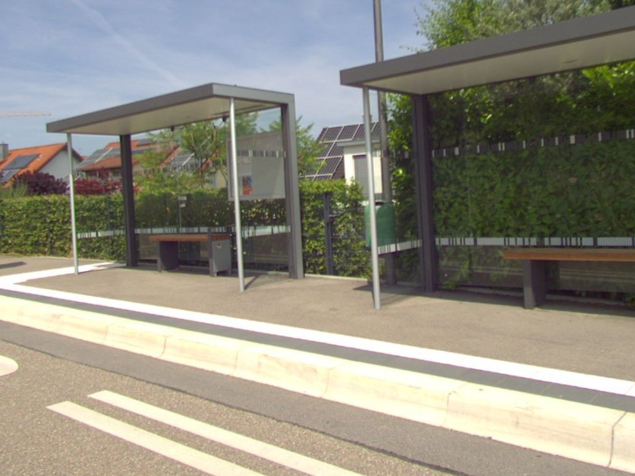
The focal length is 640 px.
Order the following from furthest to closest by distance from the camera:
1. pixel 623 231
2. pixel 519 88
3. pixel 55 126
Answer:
pixel 55 126
pixel 519 88
pixel 623 231

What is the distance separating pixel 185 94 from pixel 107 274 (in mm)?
4096

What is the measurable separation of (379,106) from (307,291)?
8.19 feet

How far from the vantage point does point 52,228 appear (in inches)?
569

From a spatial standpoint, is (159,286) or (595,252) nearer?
(595,252)

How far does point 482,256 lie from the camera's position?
762 cm

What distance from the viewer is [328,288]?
827 cm

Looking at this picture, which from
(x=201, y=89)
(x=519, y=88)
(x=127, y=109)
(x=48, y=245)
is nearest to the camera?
(x=519, y=88)

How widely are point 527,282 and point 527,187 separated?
48.0 inches

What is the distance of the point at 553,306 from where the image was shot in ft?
22.6

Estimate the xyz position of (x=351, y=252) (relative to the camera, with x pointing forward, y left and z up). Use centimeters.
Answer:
(1019, -52, -23)

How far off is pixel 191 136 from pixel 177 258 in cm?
289

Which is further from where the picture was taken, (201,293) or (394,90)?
(201,293)

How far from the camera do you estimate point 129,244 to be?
12862 millimetres

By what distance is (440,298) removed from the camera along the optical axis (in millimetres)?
7483

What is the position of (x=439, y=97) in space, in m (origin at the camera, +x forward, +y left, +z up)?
(7.85, -1.49, 1.69)

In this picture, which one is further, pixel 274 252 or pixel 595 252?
pixel 274 252

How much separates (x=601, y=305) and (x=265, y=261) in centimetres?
510

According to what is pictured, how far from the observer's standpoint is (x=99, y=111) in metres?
9.35

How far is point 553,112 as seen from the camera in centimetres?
700

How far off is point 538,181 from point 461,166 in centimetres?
94

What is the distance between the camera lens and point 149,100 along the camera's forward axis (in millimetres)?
8486

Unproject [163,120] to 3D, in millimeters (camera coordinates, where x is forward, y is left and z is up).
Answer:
(9608, 2385, 1768)
